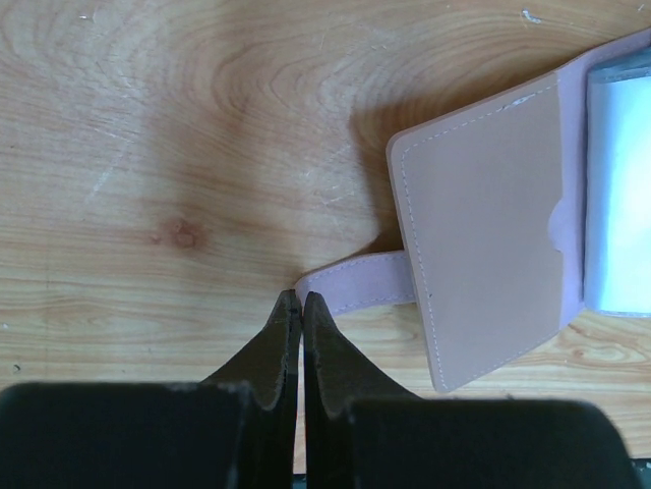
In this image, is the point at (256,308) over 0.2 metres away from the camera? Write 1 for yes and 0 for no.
0
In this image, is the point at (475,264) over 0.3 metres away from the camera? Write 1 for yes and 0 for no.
0
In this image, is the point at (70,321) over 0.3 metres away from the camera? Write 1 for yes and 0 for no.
0
